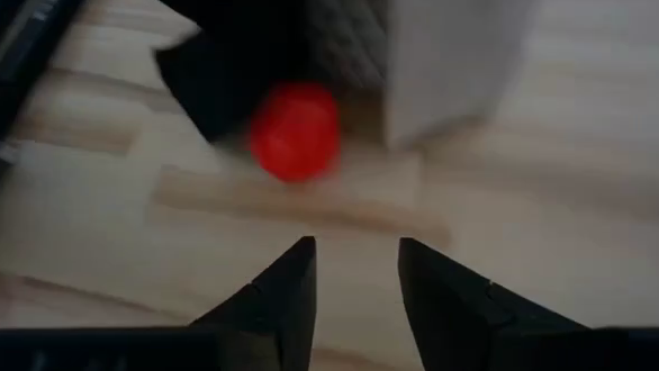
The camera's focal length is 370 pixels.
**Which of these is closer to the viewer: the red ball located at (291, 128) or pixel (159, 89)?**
The red ball located at (291, 128).

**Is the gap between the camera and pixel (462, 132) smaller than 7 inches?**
No.

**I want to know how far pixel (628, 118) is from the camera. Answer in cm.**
Around 25.7 centimeters.

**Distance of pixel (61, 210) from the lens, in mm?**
Around 248 millimeters.

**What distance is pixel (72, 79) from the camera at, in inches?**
Around 11.4 inches.

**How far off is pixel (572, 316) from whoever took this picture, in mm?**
Around 210 millimeters.

